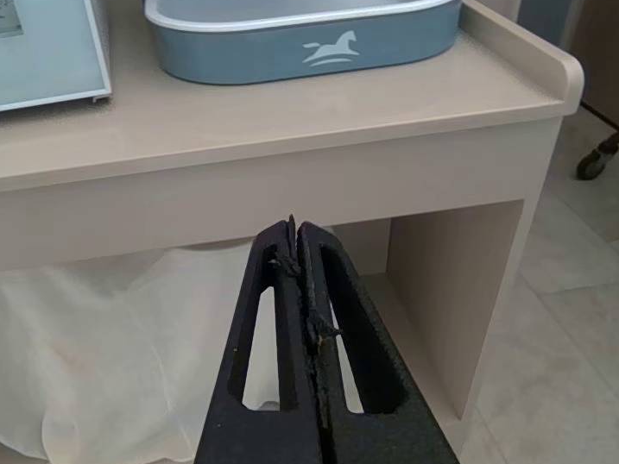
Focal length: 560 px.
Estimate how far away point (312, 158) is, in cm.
49.1
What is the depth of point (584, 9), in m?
2.156
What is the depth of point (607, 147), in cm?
182.1
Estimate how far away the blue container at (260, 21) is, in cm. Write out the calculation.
Real size ≈ 31.3 cm
Endpoints: (150, 21), (457, 21)
Apparent size = 457 − 150 = 307 px
Depth = focal length × real size / apparent size = 560 × 31.3 / 307 = 57.1 cm
